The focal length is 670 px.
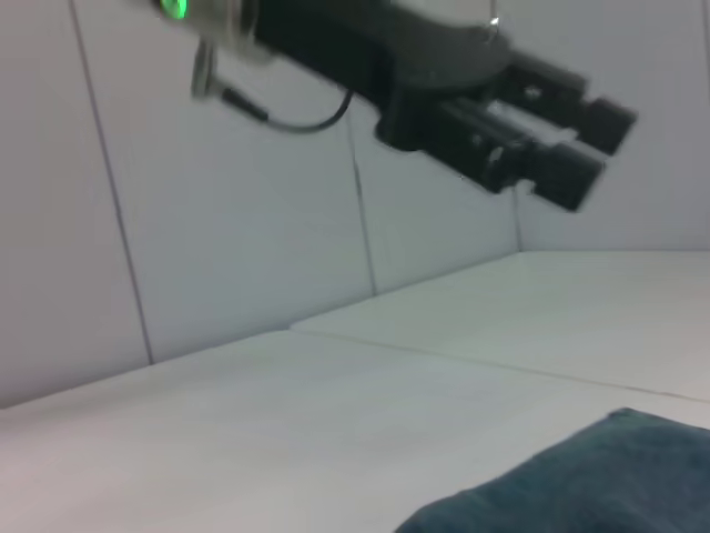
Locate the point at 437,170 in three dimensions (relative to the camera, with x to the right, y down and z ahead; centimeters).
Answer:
(13.4, -17.3, 118.5)

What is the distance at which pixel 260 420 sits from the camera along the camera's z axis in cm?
61.6

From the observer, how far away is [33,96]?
781 millimetres

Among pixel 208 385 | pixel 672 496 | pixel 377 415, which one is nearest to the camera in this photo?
pixel 672 496

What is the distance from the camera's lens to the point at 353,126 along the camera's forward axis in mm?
1065

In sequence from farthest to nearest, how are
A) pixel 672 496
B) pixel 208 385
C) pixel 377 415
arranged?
pixel 208 385 → pixel 377 415 → pixel 672 496

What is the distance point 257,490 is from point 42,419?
359 millimetres

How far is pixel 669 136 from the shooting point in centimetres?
107.9

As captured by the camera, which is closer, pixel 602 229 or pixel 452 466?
pixel 452 466

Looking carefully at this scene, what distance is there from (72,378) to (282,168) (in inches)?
15.77

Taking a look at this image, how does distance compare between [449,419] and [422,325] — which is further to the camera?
[422,325]

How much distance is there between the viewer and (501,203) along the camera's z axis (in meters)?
1.295

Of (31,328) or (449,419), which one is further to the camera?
(31,328)

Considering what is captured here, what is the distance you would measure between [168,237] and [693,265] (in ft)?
2.477

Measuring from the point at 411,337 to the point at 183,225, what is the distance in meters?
0.337

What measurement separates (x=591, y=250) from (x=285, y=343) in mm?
634

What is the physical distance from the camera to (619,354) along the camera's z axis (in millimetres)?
658

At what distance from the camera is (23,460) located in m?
0.604

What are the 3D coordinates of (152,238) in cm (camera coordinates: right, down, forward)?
(-27.1, -3.9, 87.3)

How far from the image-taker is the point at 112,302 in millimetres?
846

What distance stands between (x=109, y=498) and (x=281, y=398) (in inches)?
8.00

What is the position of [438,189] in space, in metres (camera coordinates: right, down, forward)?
(0.136, -0.140, 1.190)

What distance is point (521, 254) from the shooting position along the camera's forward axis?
1.308m
